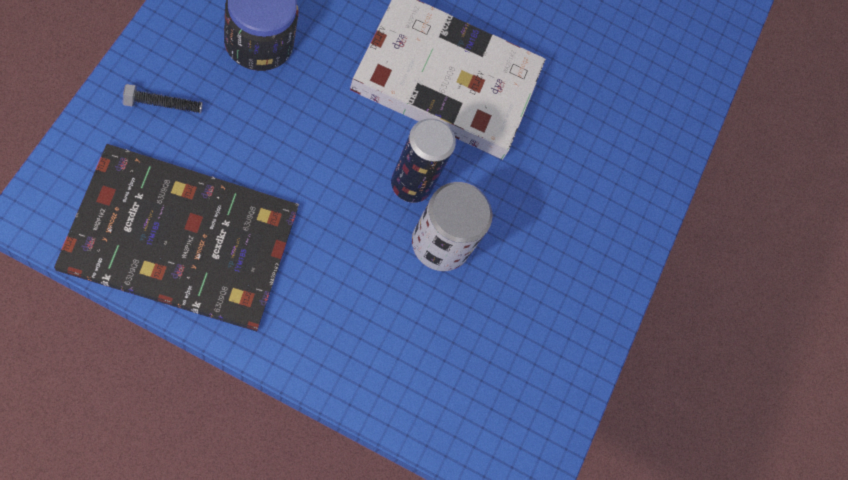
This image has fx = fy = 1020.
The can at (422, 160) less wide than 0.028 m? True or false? false
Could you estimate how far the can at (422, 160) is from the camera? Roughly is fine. 1.1 m
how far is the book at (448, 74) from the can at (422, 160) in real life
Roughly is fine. 0.2 m
